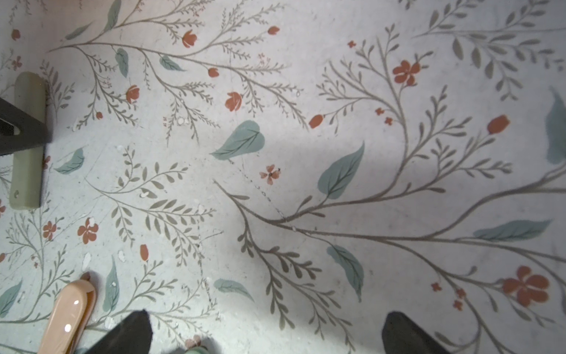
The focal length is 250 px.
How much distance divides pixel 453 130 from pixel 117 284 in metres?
0.212

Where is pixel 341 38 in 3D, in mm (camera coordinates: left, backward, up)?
(-33, -147, 74)

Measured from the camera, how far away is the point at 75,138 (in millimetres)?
175

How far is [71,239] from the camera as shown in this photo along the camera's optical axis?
0.163 metres

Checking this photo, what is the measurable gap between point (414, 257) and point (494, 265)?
32mm

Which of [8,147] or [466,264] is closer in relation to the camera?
[466,264]

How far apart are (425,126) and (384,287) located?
78 mm

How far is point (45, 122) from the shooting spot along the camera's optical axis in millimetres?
183

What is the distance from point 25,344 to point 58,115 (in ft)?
0.517

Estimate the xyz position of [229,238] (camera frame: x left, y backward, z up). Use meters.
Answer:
(0.032, -0.142, -0.034)

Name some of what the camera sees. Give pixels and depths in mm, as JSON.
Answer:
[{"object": "pink knife", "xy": [62, 325], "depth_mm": 143}]

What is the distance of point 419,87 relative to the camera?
0.135 m

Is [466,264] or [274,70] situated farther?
[274,70]

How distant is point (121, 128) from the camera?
0.551ft

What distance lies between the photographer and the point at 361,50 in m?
0.144

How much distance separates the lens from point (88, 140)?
17.2 cm

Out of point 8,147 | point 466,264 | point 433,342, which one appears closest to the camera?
point 433,342

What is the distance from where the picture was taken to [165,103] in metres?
0.164
